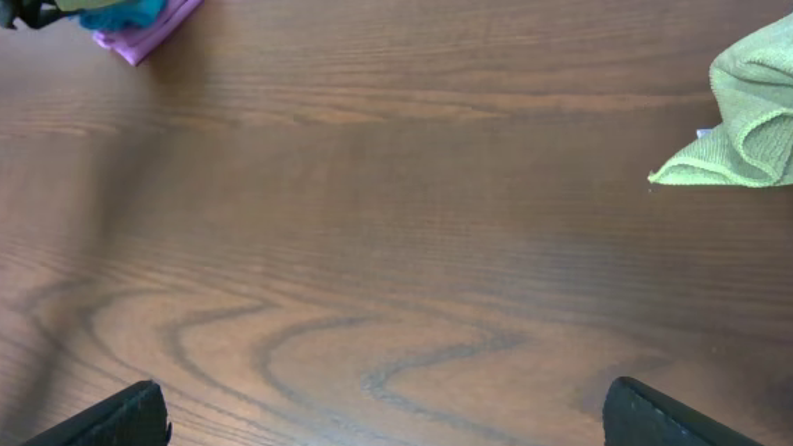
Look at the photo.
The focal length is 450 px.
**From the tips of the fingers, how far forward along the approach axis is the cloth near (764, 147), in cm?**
20.2 cm

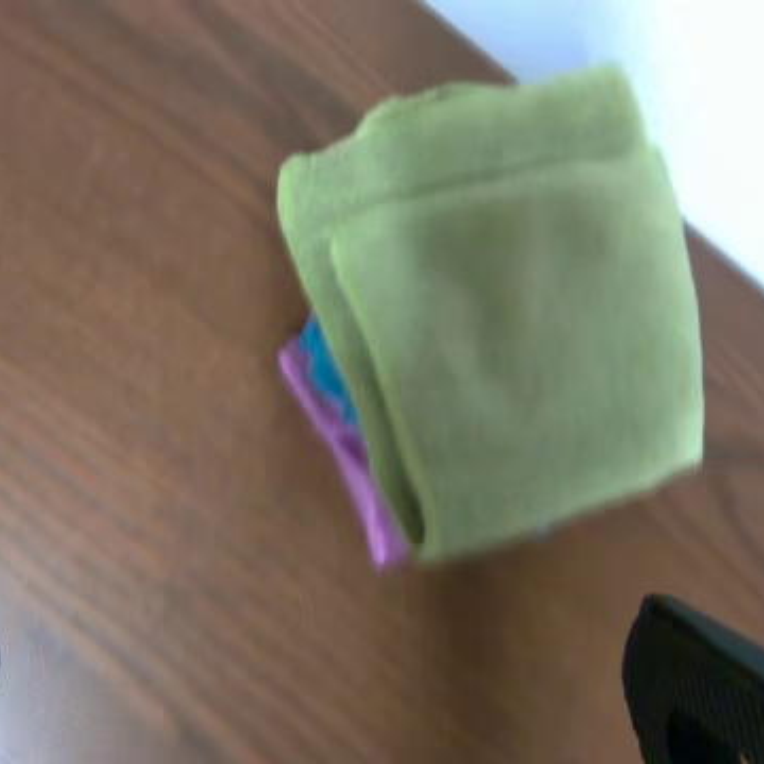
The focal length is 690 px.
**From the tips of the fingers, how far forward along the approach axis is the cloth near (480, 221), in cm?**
18.7 cm

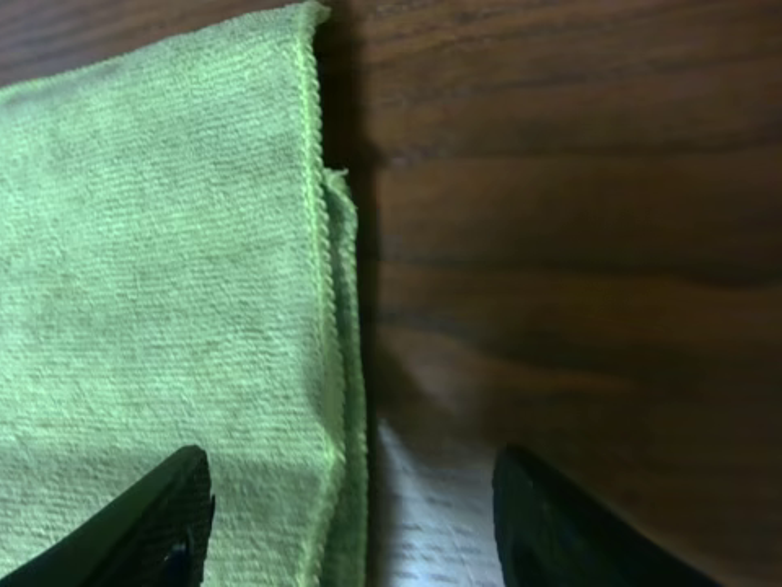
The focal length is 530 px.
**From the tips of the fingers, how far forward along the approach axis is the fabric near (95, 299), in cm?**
6.4 cm

